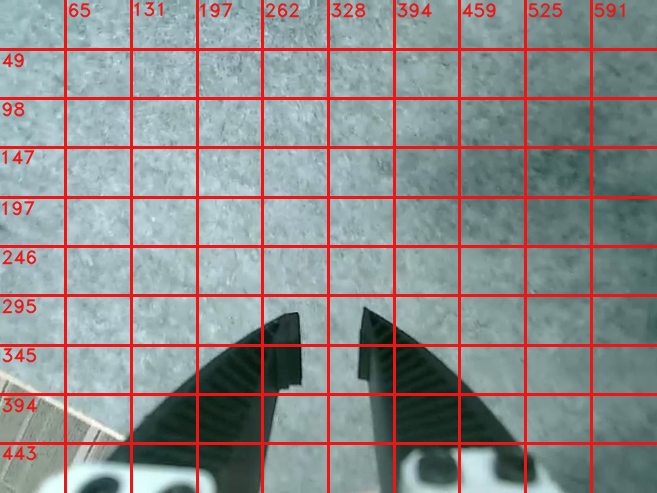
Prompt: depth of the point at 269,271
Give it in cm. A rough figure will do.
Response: 23 centimetres.

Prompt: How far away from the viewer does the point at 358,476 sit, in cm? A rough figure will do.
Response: 25 centimetres.

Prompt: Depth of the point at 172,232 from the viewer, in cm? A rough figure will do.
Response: 23 centimetres.

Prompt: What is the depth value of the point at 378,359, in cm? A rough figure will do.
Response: 11 centimetres.

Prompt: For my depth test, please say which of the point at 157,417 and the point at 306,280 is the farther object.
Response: The point at 306,280.

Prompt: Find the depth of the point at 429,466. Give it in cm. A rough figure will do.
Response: 7 centimetres.

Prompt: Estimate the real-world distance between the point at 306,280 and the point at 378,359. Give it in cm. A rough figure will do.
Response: 12 centimetres.

